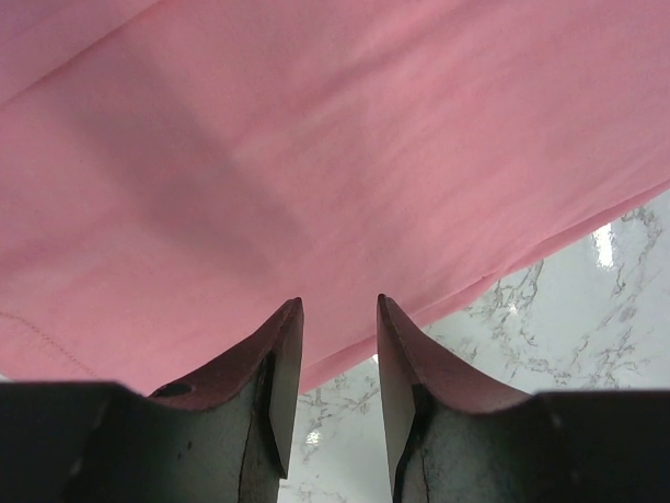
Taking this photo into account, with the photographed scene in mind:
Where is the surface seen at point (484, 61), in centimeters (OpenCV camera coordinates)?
(5.6, -7.1, 15.8)

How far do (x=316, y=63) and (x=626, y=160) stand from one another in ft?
0.52

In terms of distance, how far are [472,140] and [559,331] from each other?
155 mm

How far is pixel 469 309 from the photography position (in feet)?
0.76

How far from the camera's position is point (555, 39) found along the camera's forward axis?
0.16 meters

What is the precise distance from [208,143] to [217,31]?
0.117 feet

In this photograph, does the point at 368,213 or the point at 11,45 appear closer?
the point at 11,45

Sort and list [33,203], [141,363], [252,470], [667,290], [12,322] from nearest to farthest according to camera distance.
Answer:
[252,470], [33,203], [12,322], [141,363], [667,290]

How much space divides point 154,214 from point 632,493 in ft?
0.52

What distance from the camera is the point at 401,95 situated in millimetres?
157

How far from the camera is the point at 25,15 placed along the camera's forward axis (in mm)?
119

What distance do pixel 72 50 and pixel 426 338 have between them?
12.9 centimetres

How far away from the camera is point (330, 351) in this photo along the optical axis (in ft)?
0.72

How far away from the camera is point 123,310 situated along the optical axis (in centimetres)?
17.7

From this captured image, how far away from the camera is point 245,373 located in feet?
0.27

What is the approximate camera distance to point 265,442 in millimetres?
79

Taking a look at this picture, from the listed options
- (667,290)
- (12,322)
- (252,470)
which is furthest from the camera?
(667,290)

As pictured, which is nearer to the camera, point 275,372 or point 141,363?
point 275,372

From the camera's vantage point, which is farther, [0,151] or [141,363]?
[141,363]

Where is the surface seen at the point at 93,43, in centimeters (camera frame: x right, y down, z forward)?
(-7.1, -6.1, 12.6)

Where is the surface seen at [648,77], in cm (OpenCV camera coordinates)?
(13.5, -7.5, 18.0)

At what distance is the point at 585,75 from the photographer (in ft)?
0.56

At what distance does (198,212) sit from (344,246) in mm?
62
